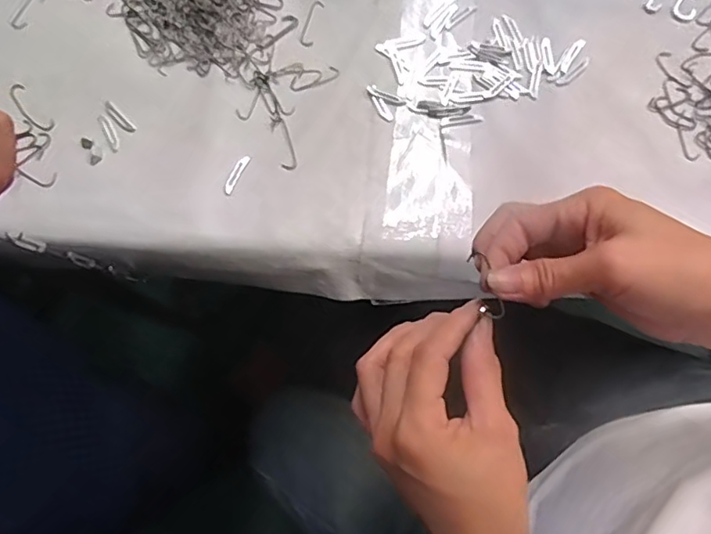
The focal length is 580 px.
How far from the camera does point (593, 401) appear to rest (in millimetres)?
503

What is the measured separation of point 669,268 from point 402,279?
0.746ft

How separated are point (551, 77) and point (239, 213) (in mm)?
277

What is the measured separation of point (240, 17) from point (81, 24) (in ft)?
0.450

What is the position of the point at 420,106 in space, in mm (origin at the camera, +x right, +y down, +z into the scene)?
(53, -131, 470)

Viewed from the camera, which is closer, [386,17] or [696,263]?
[696,263]

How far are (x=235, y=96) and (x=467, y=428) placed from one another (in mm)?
333

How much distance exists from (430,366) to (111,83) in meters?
0.374

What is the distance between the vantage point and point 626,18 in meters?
0.486

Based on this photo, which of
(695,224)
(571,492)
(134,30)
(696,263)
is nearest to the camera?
(696,263)

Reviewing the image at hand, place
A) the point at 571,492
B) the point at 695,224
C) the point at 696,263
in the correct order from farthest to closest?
the point at 695,224
the point at 571,492
the point at 696,263

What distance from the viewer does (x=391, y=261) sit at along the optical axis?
1.468ft

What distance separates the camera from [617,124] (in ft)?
1.531

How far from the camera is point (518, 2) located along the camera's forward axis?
19.20 inches

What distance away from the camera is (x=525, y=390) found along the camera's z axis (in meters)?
0.506

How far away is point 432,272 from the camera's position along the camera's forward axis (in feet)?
1.477

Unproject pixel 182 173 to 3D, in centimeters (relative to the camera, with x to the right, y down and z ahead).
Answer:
(-13.9, -7.5, 46.2)

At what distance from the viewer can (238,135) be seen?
1.534 ft

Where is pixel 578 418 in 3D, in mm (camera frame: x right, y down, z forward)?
(193, 131, 499)

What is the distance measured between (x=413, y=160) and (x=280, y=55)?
145 mm

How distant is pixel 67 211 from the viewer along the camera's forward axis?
45.2cm

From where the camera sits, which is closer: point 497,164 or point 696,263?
point 696,263

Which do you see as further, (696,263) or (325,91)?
(325,91)
